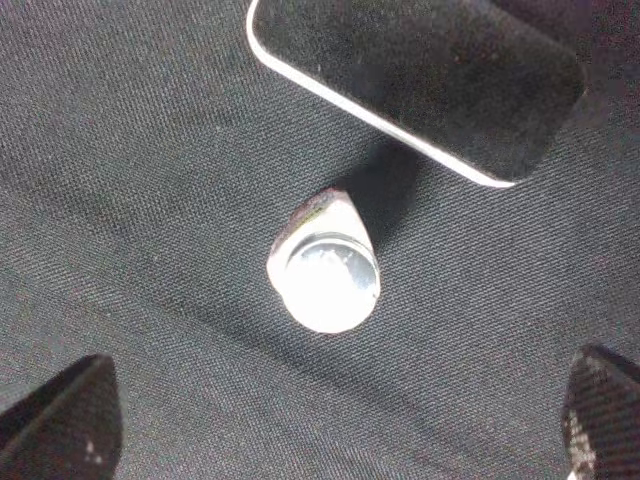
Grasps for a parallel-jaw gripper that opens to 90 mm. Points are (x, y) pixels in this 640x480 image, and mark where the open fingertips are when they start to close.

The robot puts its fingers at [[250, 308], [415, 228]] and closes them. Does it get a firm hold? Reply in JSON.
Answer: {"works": true}

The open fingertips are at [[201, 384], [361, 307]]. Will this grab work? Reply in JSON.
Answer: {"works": false, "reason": "finger_hits_object"}

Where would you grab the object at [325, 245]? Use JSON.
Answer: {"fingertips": [[250, 272], [399, 244]]}

